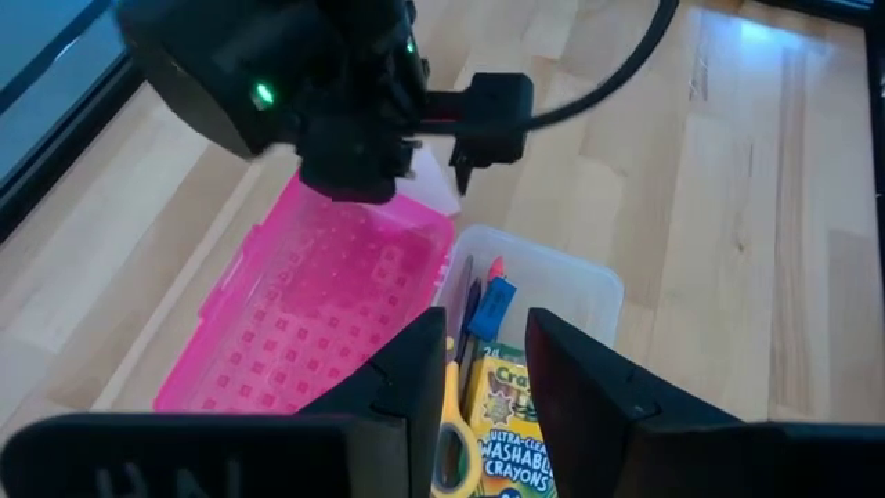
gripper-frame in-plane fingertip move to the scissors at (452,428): 7 mm to the left, then 146 mm down.
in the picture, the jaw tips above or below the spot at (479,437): Above.
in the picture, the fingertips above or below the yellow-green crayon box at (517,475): Above.
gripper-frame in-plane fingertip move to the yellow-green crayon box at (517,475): 33 mm to the right, then 167 mm down.
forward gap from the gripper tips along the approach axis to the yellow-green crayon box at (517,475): 115 mm.
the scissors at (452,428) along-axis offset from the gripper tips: 132 mm.
